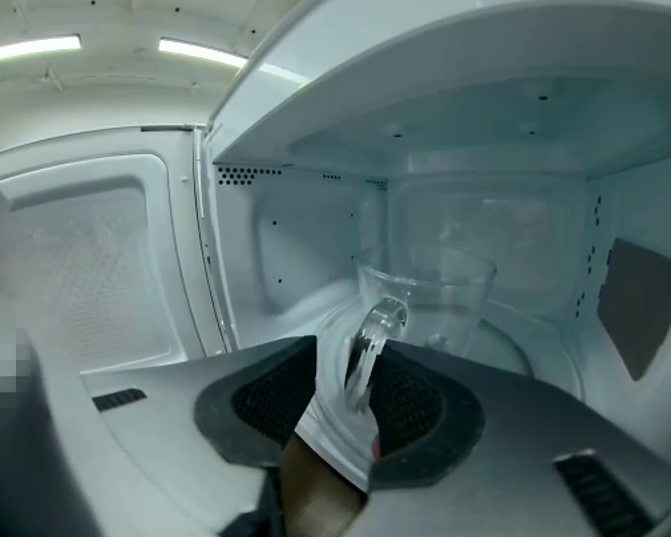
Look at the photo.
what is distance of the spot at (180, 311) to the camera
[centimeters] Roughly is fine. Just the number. 15
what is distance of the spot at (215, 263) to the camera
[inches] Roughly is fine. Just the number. 6
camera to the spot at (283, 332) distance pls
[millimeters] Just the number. 227
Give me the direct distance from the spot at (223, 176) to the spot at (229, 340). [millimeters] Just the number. 151
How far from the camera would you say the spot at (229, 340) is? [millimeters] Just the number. 181
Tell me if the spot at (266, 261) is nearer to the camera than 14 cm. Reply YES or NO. NO
